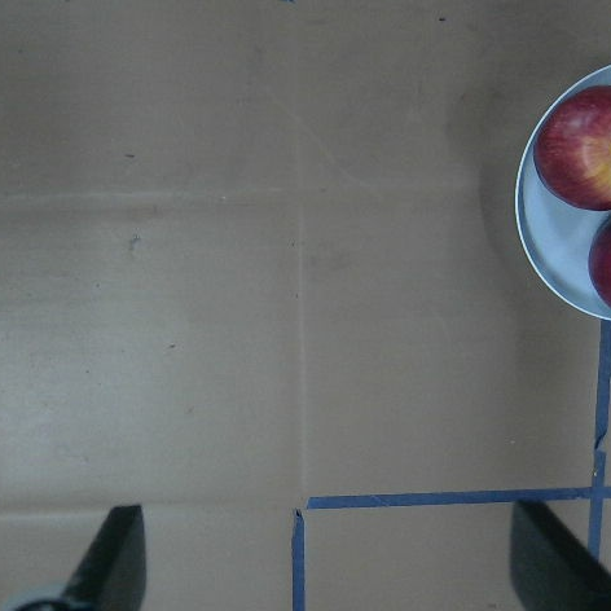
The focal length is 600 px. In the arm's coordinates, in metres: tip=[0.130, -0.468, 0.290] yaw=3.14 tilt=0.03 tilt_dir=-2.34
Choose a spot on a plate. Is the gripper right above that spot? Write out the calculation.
Plate: pixel (557, 232)
Going straight down, the gripper lands at: (290, 346)
Gap right in the image ≈ 0.199 m
Gap up in the image ≈ 0.081 m
Image right, in the arm's axes = (cos(yaw), sin(yaw)) = (cos(3.14), sin(3.14)) = (-1.000, 0.002)
Image up, in the arm's axes = (-sin(yaw), cos(yaw)) = (-0.002, -1.000)
Move = gap right * image right + gap up * image up = 0.199 * (-1.000, 0.002) + 0.081 * (-0.002, -1.000) = (-0.199, -0.081) m
New position = tip + move = (0.130, -0.468) + (-0.199, -0.081) = (-0.069, -0.549) m
Distance to move = sqrt((-0.199)^2 + (-0.081)^2) = 0.215 m
Lined up (within 0.02 m)? 0.215 >= 0.02, so no
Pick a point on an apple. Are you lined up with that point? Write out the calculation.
Apple: pixel (603, 144)
Going straight down, the gripper lands at: (290, 346)
Gap right in the image ≈ 0.194 m
Gap up in the image ≈ 0.132 m
Image right, in the arm's axes = (cos(yaw), sin(yaw)) = (cos(3.14), sin(3.14)) = (-1.000, 0.002)
Image up, in the arm's axes = (-sin(yaw), cos(yaw)) = (-0.002, -1.000)
Move = gap right * image right + gap up * image up = 0.194 * (-1.000, 0.002) + 0.132 * (-0.002, -1.000) = (-0.194, -0.132) m
New position = tip + move = (0.130, -0.468) + (-0.194, -0.132) = (-0.064, -0.600) m
Distance to move = sqrt((-0.194)^2 + (-0.132)^2) = 0.235 m
Lined up (within 0.02 m)? 0.235 >= 0.02, so no
